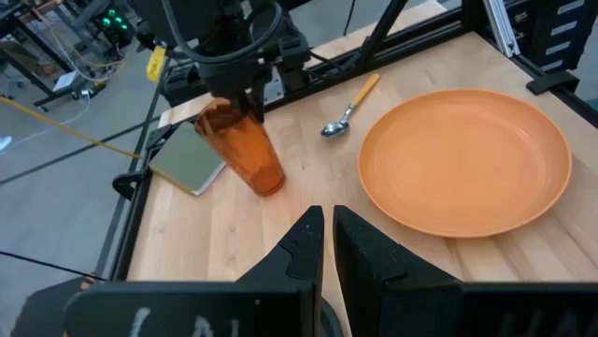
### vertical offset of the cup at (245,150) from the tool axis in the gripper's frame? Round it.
Down by 6 cm

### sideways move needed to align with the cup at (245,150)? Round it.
Left by 9 cm

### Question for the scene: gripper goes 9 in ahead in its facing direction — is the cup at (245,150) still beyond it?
Yes

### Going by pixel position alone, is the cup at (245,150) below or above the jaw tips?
Above

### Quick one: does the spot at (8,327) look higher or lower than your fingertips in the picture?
Lower

